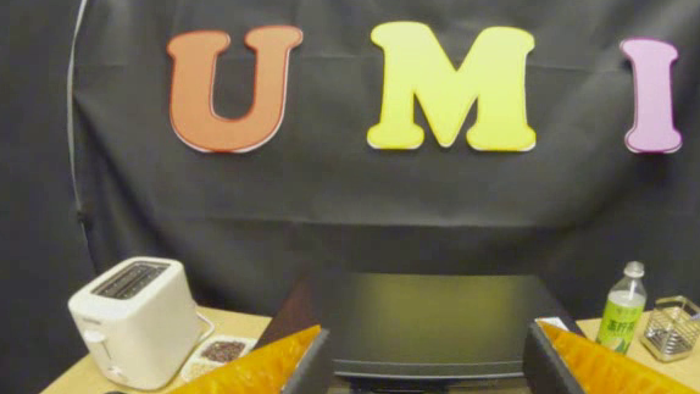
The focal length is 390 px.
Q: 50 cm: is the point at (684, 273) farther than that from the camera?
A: yes
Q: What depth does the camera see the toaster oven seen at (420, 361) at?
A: 31.7 cm
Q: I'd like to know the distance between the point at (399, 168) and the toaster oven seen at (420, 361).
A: 50.8 cm
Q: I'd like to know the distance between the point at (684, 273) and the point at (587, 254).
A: 31.2 cm
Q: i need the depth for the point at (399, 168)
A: 76.7 cm
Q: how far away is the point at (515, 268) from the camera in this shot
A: 74.7 cm
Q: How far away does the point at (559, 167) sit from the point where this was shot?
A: 71.1 cm
